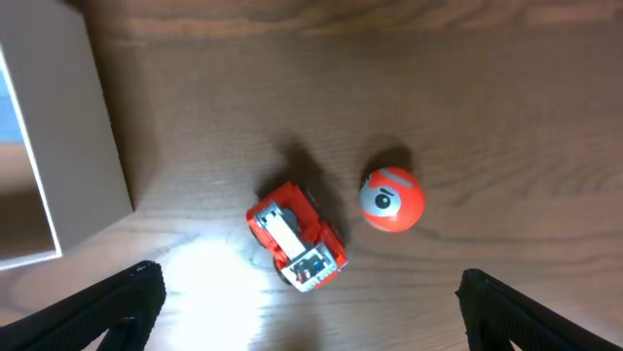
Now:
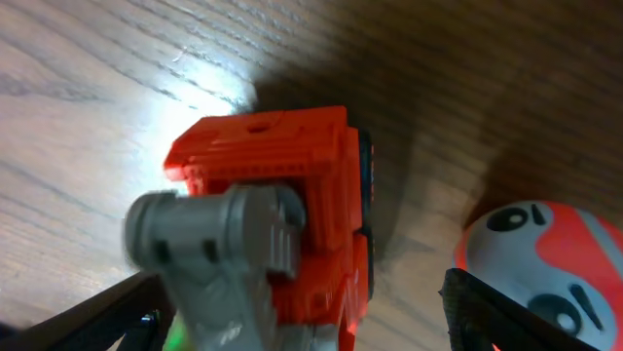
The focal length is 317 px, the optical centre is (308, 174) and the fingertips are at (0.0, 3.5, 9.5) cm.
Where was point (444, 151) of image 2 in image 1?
[334, 177]
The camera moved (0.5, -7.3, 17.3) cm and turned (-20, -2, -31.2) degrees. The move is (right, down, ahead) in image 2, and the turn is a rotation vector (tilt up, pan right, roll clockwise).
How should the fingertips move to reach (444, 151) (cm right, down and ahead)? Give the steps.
In image 1: (334, 177)
Lens distortion: small
With the camera's turn undone = (334, 177) rotated by (20, 2, 31.2) degrees = (371, 85)
Disparity in x = 371 - 444 = -73 px
Pixels from centre = 371 - 308 = 63 px
Depth = (focal length · move right - pixels from centre · move ahead) / disparity = (317 · 0.5 - 63 · 17.3) / (-73) = (158.5 - 1089.9) / (-73) = -931.4 / (-73) = 12.8 cm
Right of the camera = (x - centre x) · depth / focal length = (444 - 308) · 12.8 / 317 = 5.5 cm
Down from the camera = (y - centre y) · depth / focal length = (151 - 174) · 12.8 / 317 = -0.9 cm
From the fingertips = (right, down, depth) - fingertips = (5.5, -0.9, 12.8) - (0.0, 3.5, 9.5) = (5.5, -4.4, 3.3) cm
Is that point where the fingertips would close? no
